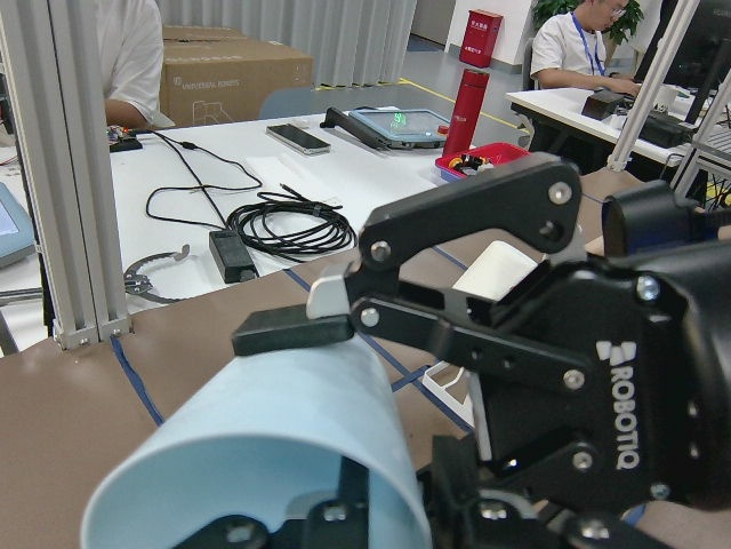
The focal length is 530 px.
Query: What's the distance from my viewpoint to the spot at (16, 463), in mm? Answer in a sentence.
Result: The depth of the spot at (16, 463) is 425mm.
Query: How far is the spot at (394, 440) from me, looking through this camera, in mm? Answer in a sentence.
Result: The z-distance from the camera to the spot at (394, 440) is 132mm.
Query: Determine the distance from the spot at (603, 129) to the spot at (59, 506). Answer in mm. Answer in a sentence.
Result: Going straight from the spot at (603, 129) to the spot at (59, 506) covers 1958mm.
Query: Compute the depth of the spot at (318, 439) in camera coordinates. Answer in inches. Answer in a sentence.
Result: The camera sees the spot at (318, 439) at a depth of 4.3in.
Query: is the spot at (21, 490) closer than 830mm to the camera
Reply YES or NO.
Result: YES.
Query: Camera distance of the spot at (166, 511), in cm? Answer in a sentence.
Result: The camera is separated from the spot at (166, 511) by 15.1cm.
